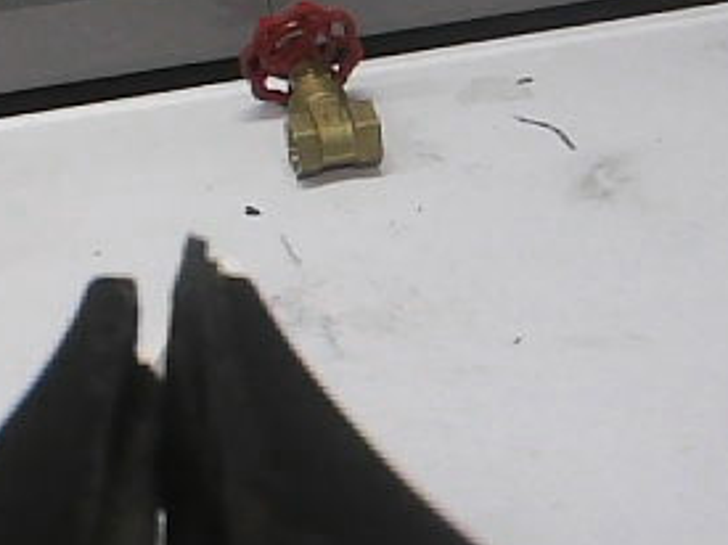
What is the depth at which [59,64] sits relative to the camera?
0.56 m

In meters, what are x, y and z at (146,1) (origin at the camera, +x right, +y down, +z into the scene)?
(-0.094, -0.117, 0.554)

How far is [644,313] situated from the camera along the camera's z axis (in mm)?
428

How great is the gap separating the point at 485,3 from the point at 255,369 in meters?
0.52

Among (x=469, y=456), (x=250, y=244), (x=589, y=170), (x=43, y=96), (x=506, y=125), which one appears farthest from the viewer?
(x=43, y=96)

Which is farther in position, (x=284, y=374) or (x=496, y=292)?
(x=496, y=292)

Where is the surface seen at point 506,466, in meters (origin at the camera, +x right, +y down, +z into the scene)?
(0.037, 0.051, 0.373)

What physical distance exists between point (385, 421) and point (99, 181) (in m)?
0.18

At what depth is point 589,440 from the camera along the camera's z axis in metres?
0.38

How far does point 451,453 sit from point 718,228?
145mm

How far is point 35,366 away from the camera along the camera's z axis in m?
0.41

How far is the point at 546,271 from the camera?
44.9cm

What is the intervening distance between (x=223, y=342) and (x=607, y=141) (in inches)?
17.06

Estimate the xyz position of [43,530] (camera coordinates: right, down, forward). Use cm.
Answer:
(-1.9, 1.5, 7.7)

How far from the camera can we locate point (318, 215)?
1.588ft

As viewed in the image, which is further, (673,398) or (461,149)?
(461,149)

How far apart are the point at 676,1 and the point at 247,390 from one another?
0.56 m

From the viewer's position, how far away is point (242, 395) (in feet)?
0.31

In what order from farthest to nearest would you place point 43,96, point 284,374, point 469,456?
point 43,96 → point 469,456 → point 284,374

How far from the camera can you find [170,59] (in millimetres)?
574

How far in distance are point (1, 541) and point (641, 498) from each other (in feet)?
1.00

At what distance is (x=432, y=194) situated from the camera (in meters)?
0.49

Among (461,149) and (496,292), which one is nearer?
(496,292)
